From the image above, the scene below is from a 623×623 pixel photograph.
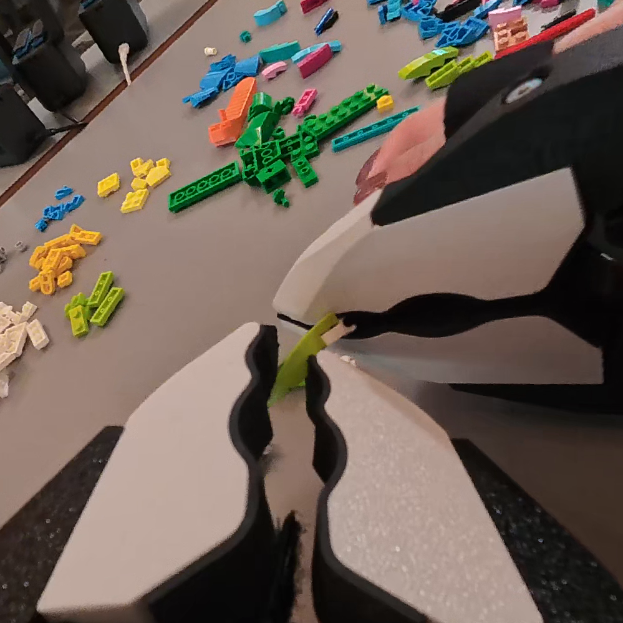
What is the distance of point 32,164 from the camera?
1.531 feet

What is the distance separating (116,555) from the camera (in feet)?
0.21

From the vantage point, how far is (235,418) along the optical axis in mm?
94

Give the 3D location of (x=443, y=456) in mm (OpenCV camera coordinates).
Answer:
(23, 27, 88)

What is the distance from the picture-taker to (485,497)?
79 mm

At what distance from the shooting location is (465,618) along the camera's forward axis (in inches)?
2.34

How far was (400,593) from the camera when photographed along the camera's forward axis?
0.06 metres

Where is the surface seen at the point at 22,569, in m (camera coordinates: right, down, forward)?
(-0.040, 0.036, 0.062)

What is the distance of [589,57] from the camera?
8.8cm

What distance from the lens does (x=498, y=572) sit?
6.6 centimetres

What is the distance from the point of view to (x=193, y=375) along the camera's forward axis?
108 mm

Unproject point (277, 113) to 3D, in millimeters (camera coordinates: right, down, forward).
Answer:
(-23, -120, 338)
